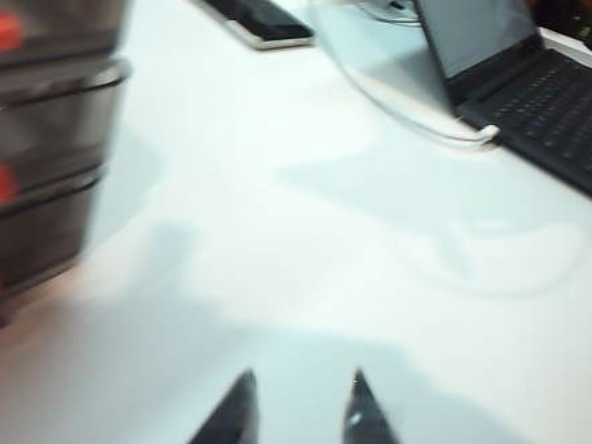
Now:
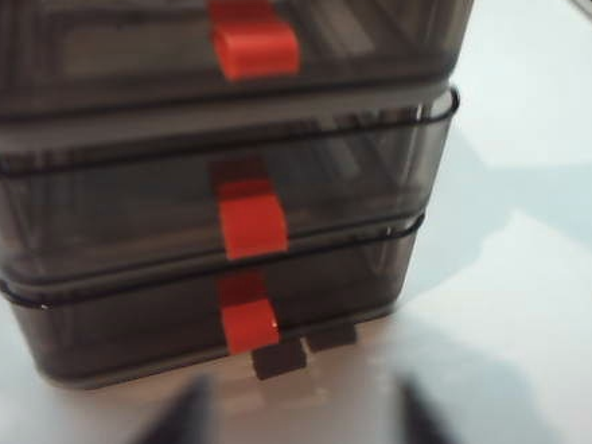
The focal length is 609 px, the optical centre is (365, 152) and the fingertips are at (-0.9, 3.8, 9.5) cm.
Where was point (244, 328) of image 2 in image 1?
out of view
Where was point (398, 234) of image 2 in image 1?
[82, 188]
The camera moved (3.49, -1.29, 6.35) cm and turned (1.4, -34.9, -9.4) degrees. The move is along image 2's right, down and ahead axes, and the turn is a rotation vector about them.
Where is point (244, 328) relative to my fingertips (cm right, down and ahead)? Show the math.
Same point in image 1: out of view, so can't triangulate
Depth by eye ≈ 18.7 cm
Right of the camera = (x - centre x) × depth / focal length = (244 - 365) × 18.7 / 609 = -3.7 cm
Down from the camera = (y - centre y) × depth / focal length = (328 - 152) × 18.7 / 609 = 5.4 cm
Offset = (right, down, depth) - fingertips = (-3.7, 5.4, 18.7) - (-0.9, 3.8, 9.5) = (-2.8, 1.6, 9.2) cm
Would closing now pinch that exact spot? no
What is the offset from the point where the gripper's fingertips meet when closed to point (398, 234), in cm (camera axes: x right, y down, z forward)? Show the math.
Same point in image 1: (82, 188)
Lens distortion: small
Without the rotation = (82, 188) rotated by (-1.4, 34.9, 9.4) degrees = (467, 186)
Disparity in x = 467 - 398 = 69 px
Pixels from centre = 467 - 365 = 102 px
Depth = (focal length × move right - pixels from centre × move ahead) / disparity = (609 × 3.49 - 102 × 6.35) / 69 = (2125.41 - 647.7) / 69 = 1477.71 / 69 = 21.4 cm
Right of the camera = (x - centre x) × depth / focal length = (398 - 365) × 21.4 / 609 = 1.2 cm
Down from the camera = (y - centre y) × depth / focal length = (234 - 152) × 21.4 / 609 = 2.9 cm
Offset = (right, down, depth) - fingertips = (1.2, 2.9, 21.4) - (-0.9, 3.8, 9.5) = (2.1, -0.9, 11.9) cm
Would closing now pinch that exact spot? no
